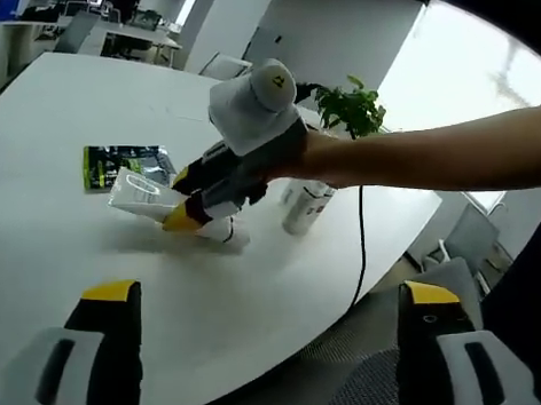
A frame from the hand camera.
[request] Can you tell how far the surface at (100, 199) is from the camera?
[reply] 0.27 m
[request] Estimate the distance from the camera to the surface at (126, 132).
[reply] 0.41 m
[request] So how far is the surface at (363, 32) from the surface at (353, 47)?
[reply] 0.26 m
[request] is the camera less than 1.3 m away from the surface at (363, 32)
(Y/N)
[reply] N
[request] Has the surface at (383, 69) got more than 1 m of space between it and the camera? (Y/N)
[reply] Y
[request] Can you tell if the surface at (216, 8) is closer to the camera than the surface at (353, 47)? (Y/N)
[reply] Y
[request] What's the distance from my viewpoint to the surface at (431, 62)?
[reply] 1.87 m
